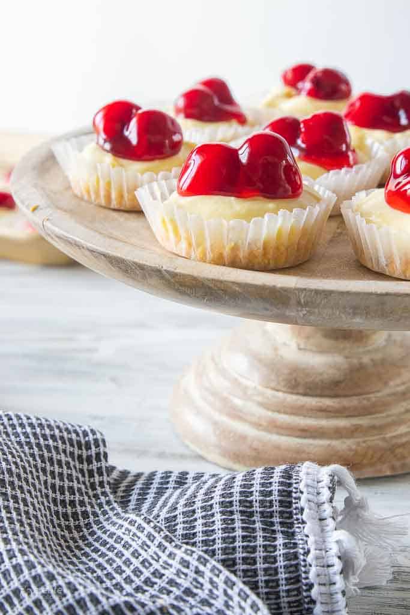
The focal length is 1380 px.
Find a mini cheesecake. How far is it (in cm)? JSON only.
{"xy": [239, 205], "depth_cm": 48.2}
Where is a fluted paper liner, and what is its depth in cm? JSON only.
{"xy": [236, 235], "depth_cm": 47.8}
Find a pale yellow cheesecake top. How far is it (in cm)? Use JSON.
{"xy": [240, 205], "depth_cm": 48.2}
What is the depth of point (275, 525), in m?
0.421
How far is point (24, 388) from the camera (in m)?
0.570
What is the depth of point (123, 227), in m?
0.528
